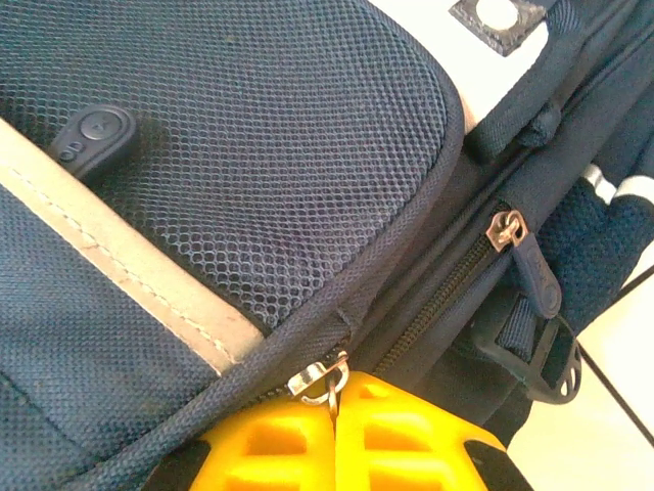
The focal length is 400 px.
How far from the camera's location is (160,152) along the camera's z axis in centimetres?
8.8

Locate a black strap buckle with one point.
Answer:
(546, 358)

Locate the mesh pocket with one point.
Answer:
(255, 133)

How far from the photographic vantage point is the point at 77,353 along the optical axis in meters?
0.068

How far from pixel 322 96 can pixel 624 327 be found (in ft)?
0.659

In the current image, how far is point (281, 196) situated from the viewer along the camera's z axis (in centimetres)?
8.6

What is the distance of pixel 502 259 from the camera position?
0.113m

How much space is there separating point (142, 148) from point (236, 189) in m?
0.023

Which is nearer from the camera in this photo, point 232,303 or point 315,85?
point 232,303

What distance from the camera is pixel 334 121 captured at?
9.6 cm

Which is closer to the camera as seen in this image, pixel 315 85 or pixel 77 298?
pixel 77 298

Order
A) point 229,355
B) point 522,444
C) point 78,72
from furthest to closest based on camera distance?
point 522,444 > point 78,72 > point 229,355

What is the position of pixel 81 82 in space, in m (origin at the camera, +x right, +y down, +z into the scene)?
(-0.058, -0.040, 0.095)

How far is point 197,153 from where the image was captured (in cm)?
8.9

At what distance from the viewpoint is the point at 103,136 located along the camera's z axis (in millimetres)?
84

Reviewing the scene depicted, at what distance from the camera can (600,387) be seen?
192 mm

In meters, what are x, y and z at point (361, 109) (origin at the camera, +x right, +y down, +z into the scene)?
(0.008, -0.034, 0.098)

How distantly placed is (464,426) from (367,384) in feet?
0.073

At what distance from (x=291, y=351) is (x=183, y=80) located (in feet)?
0.229
